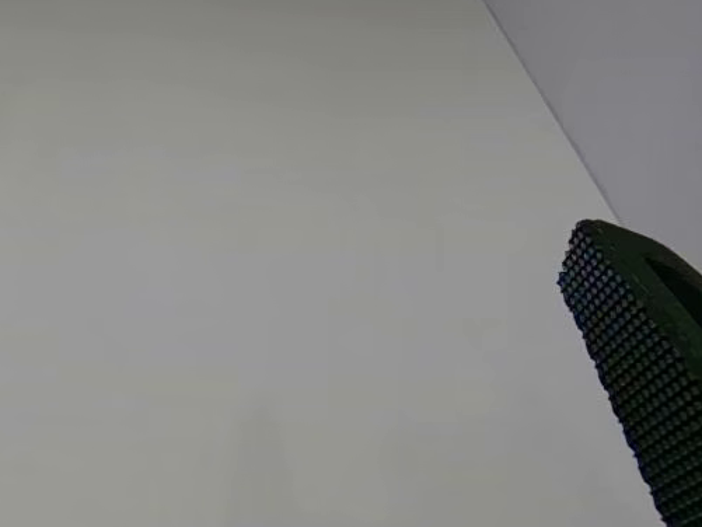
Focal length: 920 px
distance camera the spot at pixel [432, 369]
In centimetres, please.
41.2 cm
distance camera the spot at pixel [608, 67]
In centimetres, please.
56.2 cm
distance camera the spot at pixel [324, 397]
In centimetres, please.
38.3 cm
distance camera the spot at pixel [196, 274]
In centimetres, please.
43.0 cm
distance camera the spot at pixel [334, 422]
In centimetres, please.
37.2 cm
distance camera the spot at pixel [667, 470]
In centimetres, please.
10.9 cm
